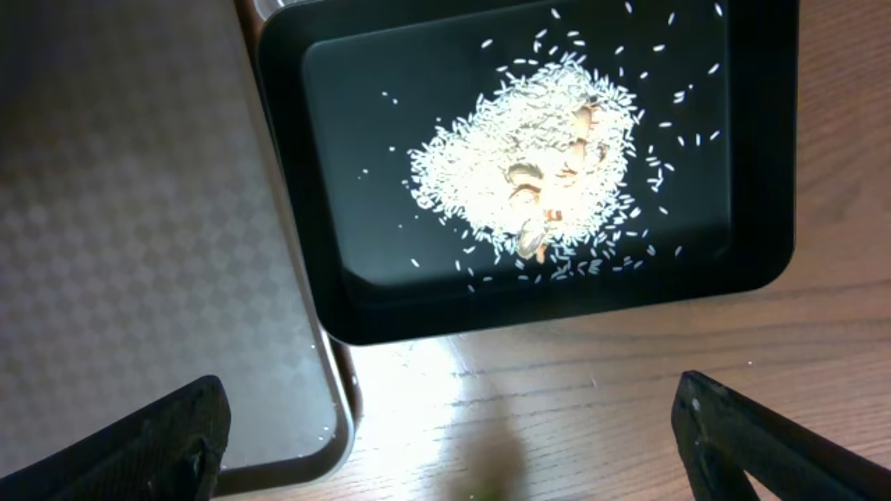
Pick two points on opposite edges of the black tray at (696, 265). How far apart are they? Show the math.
Actual size ≈ 28.4 cm
Edges: (284, 172), (794, 172)
Apparent size = 794 - 284 = 510 px
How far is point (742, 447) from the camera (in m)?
0.071
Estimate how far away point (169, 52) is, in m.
0.267
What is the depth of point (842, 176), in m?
0.281
